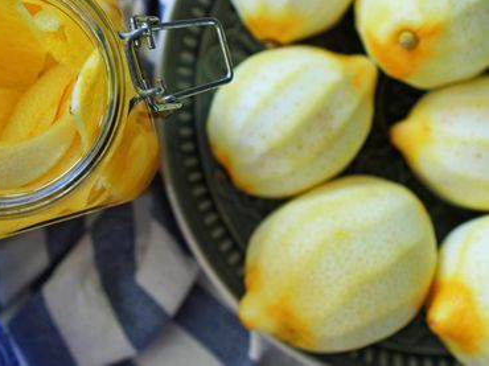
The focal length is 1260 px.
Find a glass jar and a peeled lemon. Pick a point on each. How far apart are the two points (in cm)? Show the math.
Glass jar: at (32, 198), depth ≈ 45.5 cm
Peeled lemon: at (340, 266), depth ≈ 52.1 cm
Gap across the image ≈ 12.6 cm
Depth gap = 52.1 - 45.5 = 6.6 cm
Total distance = √(gap across the image² + depth gap²) = √(12.6² + 6.6²) = 14.2 cm
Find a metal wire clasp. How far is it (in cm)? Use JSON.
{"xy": [148, 38], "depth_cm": 48.6}
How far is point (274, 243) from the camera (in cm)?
53.6
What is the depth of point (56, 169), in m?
0.463
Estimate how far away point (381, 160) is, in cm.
57.1
